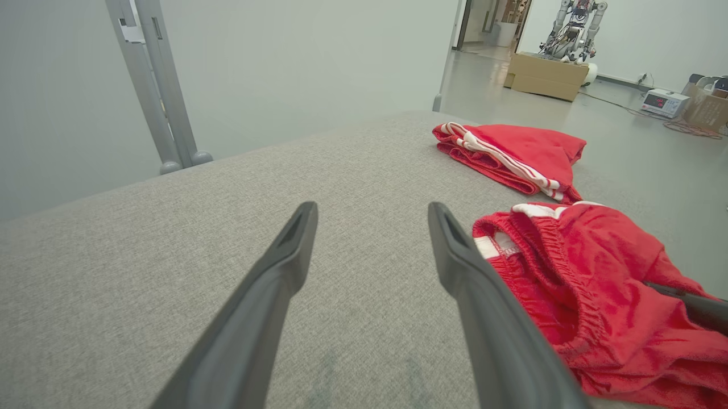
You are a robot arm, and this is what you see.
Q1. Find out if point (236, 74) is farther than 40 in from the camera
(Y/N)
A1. N.

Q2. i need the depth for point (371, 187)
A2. Around 0.303 m.

